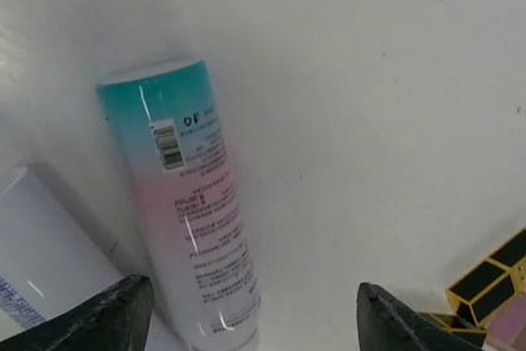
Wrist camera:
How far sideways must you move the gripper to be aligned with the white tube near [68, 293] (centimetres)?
Left by 7.4 centimeters.
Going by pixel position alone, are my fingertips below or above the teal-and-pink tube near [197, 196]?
Below.
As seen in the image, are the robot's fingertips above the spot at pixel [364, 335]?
Yes.
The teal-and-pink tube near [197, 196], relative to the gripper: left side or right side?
Left.
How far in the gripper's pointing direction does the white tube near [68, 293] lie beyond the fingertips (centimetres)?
2.4 centimeters.
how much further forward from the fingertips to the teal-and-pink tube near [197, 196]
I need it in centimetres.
5.6 centimeters.
